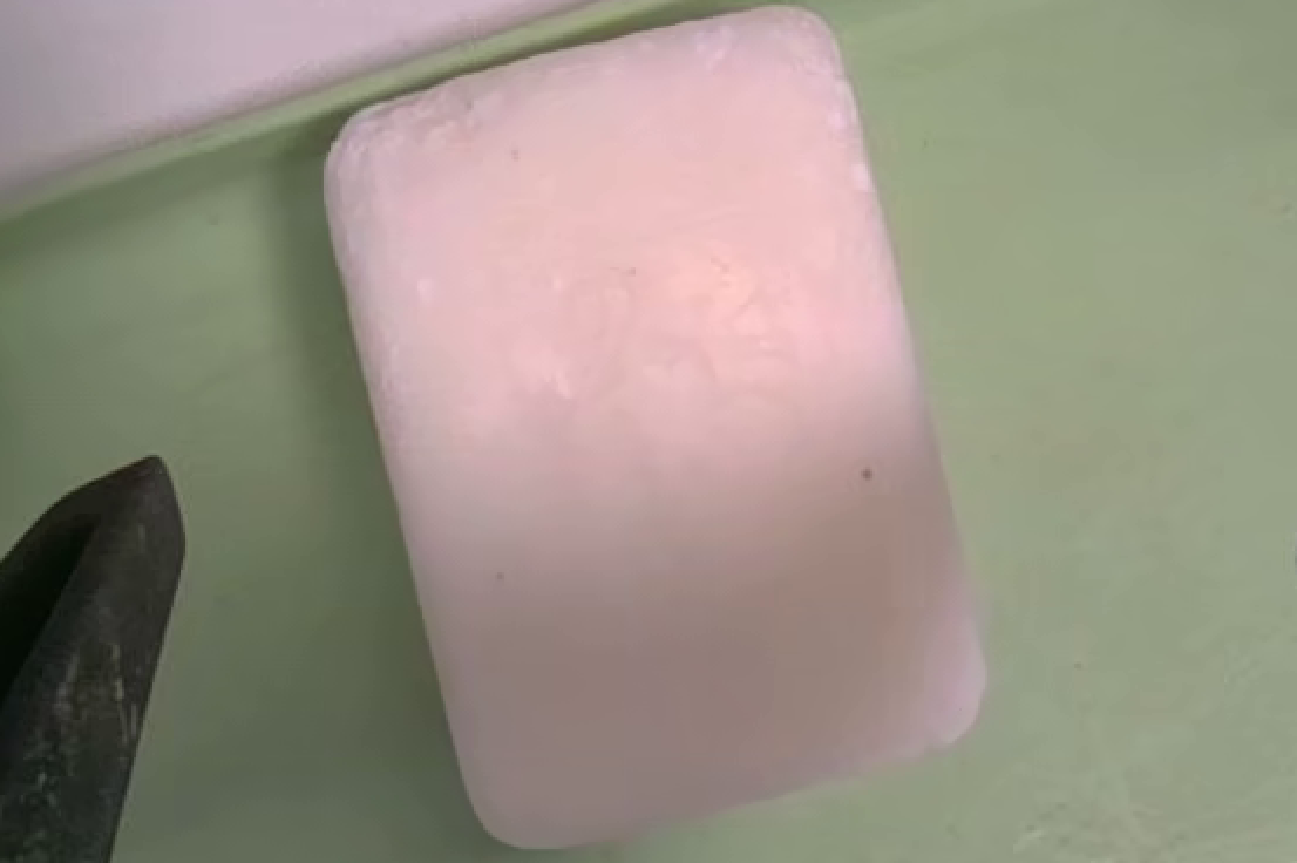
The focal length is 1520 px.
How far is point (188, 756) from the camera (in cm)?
19.3
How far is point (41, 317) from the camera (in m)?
0.19
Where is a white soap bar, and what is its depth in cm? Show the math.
Location: (608, 219)
Opposite edges: (565, 52), (745, 803)
Span in the image = √((745 − 565)² + (803 − 52)²) = 772 px
Real span ≈ 8.5 cm
Depth = focal length × real span / span in the image = 1520 × 8.5 / 772 = 16.7 cm
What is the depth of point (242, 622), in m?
0.19
